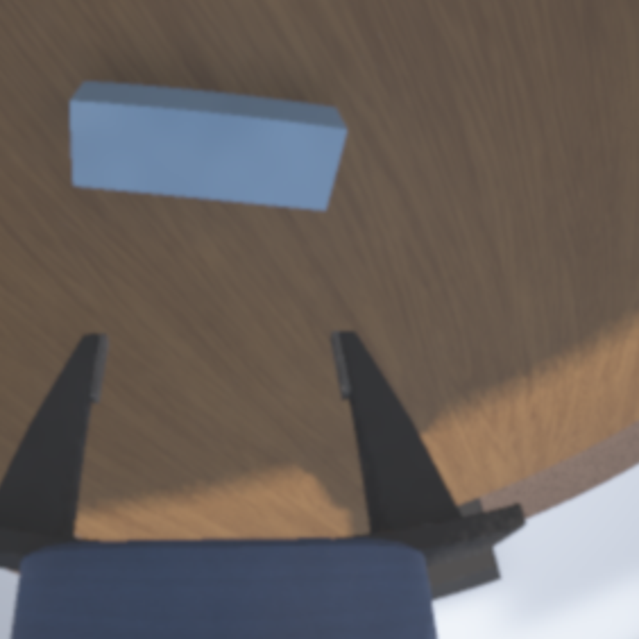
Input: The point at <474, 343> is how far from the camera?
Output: 32.3 cm
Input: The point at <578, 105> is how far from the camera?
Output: 20.4 cm
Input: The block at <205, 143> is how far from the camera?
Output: 16.8 cm
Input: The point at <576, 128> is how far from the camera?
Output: 21.4 cm
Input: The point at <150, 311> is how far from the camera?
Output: 25.7 cm
